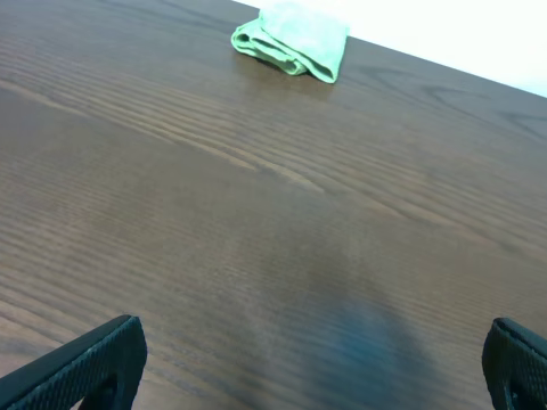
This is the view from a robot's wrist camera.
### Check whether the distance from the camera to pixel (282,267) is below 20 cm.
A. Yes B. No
B. No

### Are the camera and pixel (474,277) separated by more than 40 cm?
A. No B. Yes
A. No

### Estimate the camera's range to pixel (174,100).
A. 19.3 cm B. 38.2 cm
B. 38.2 cm

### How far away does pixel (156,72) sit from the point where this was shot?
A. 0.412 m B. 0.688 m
A. 0.412 m

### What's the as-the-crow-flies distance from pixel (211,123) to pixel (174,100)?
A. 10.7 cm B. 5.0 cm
B. 5.0 cm

